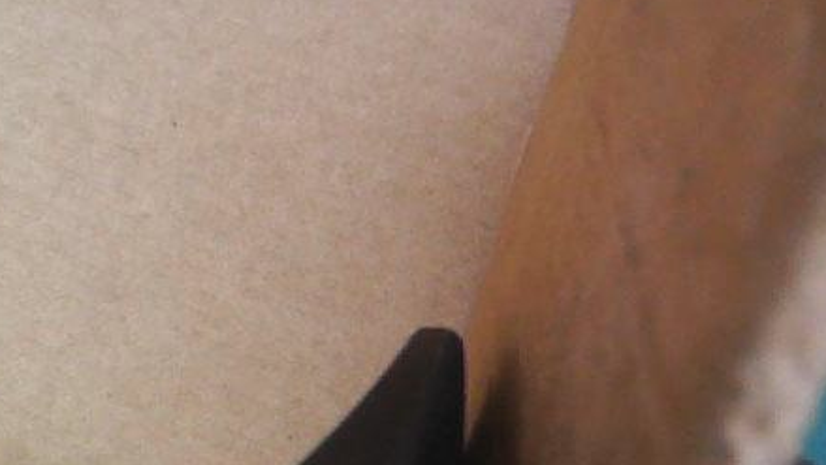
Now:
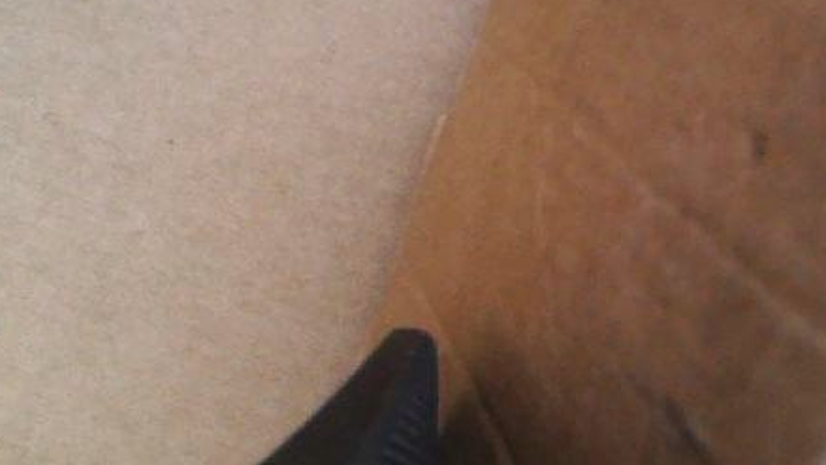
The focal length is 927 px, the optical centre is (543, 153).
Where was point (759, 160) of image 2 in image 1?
moved
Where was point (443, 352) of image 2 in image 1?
moved
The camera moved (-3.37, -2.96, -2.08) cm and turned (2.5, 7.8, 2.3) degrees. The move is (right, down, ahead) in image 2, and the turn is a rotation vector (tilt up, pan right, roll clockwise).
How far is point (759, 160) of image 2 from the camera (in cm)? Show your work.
Match in image 1: it moved, so can't triangulate
Depth ≈ 8.1 cm
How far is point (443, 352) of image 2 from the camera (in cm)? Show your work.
Match in image 1: it moved, so can't triangulate
Depth ≈ 12.8 cm
